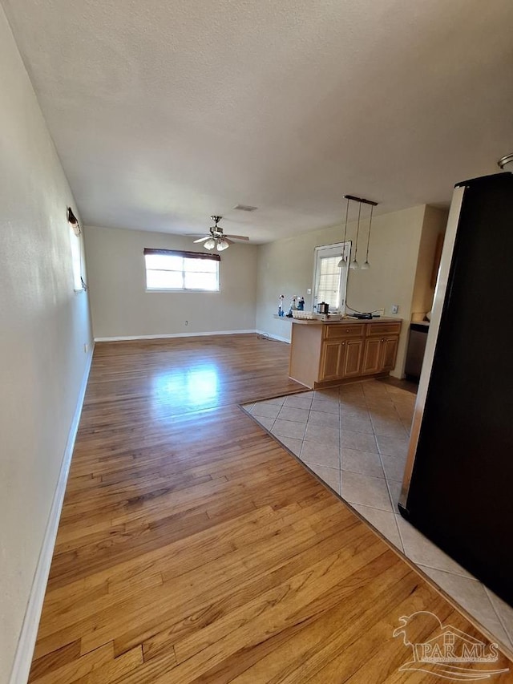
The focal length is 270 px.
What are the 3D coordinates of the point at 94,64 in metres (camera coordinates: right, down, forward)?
(-0.89, -1.52, 1.49)

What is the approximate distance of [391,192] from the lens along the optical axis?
3301mm

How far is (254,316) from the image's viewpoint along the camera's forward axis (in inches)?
314

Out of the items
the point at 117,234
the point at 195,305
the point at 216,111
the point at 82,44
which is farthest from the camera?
the point at 195,305

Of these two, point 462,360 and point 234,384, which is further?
point 234,384

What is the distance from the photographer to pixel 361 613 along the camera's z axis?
1164 mm

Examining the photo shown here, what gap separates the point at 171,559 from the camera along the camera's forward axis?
1369mm

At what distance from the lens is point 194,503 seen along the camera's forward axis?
1.71 meters

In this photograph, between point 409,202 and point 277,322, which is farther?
point 277,322

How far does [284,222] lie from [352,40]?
12.2ft

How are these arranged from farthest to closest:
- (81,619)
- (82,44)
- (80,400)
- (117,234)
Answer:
(117,234)
(80,400)
(82,44)
(81,619)

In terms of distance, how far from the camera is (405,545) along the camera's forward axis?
149 centimetres

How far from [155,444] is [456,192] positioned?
2.65 m

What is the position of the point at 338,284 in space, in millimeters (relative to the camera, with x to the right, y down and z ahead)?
(1569, -1102, 5195)

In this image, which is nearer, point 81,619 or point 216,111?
point 81,619

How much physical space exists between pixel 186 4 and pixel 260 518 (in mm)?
2545

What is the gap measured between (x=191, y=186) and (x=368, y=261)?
3037mm

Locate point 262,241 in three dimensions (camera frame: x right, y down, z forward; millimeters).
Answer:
(155, -2582, 7012)

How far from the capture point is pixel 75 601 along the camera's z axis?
1.17m

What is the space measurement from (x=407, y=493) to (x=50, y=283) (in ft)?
8.87

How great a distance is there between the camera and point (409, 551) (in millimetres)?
1461

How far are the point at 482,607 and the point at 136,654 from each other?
57.7 inches

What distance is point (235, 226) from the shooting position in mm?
5418
